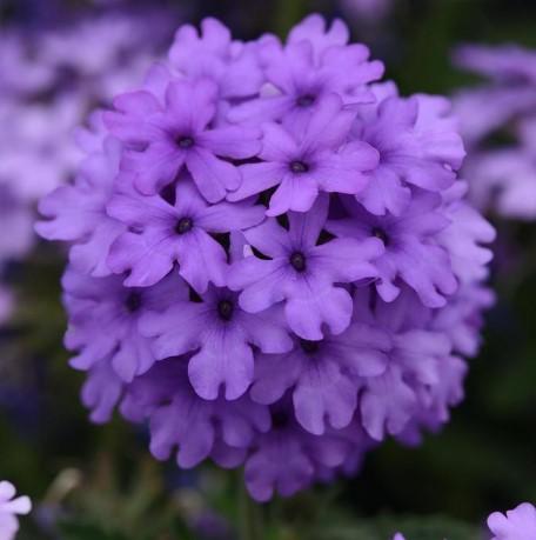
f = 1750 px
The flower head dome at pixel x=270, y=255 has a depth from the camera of 22 centimetres.
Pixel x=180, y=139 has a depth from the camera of 23 centimetres.
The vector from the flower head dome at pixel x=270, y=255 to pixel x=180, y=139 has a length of 2 centimetres.
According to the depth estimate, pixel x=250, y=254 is 22 centimetres from the camera.
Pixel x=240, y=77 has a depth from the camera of 25 centimetres.
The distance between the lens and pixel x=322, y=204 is 23 centimetres.
